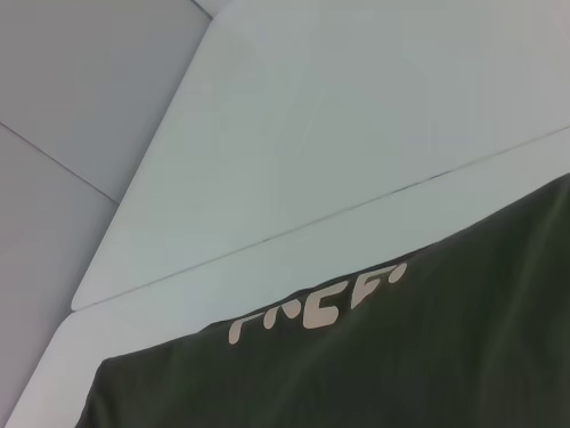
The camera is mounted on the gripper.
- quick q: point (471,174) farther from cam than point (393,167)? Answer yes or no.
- no
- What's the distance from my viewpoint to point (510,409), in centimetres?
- It's 28.9 cm away.
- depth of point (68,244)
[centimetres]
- Close to 94.7 cm.
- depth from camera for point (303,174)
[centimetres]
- About 60.6 cm.
